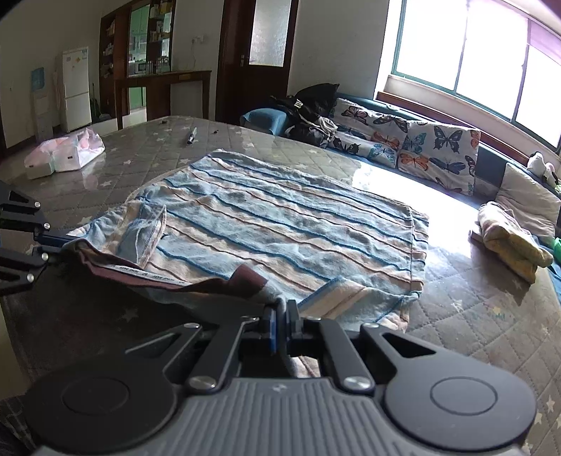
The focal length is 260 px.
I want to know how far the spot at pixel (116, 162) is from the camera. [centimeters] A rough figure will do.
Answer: 46 cm
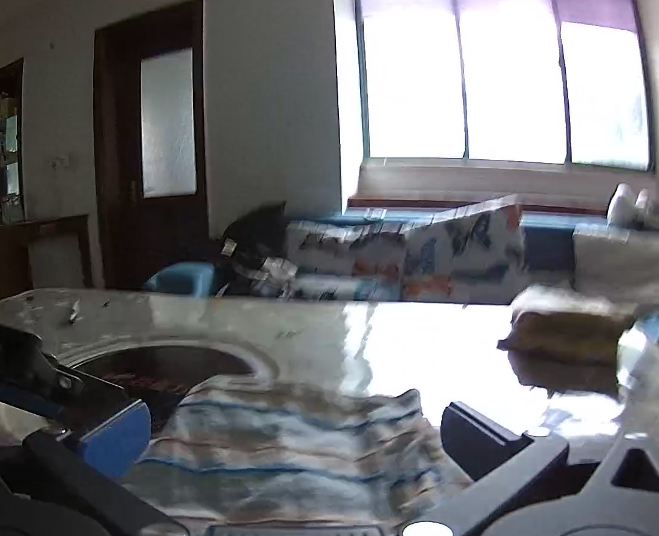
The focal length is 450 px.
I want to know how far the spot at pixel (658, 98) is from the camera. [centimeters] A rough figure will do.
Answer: 219 cm
